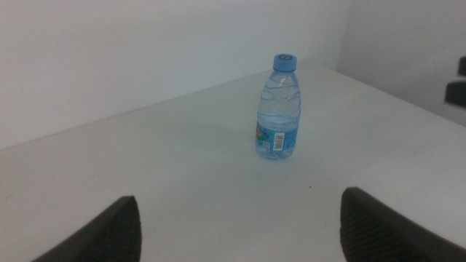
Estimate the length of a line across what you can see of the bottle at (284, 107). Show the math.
Actual span: about 6.1 cm
Edges: (259, 103), (300, 110)
Span in the image = sqrt((300 - 259)^2 + (110 - 103)^2) = 42 px
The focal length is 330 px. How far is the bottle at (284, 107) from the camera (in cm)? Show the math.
Depth = focal length * actual span / span in the image = 330 * 6.1 / 42 = 47.9 cm
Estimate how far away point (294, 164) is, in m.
0.529
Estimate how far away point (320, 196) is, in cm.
47.0
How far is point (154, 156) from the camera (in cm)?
55.1
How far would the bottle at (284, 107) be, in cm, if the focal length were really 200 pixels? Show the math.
Depth = focal length * actual span / span in the image = 200 * 6.1 / 42 = 29.0 cm
